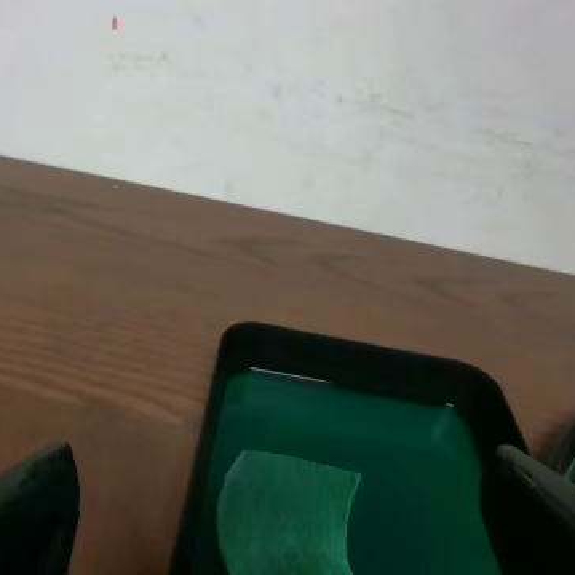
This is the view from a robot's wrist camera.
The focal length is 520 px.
Depth-wise, along the approach, the green tray seen at x=398, y=463 lies in front of the fingers by 6.6 inches.
To bring the tool in line with the green tray seen at x=398, y=463, nudge it right.
